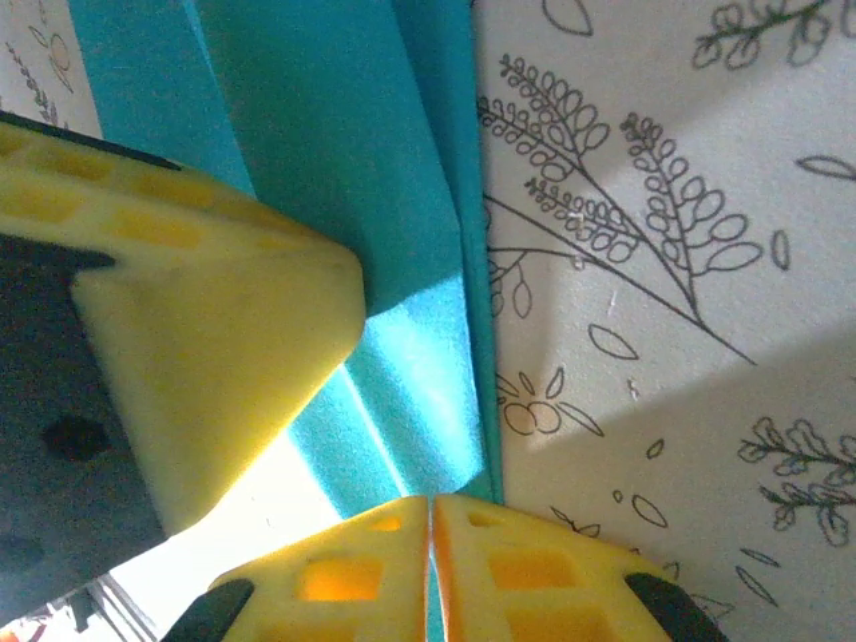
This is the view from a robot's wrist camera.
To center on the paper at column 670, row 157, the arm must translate right.
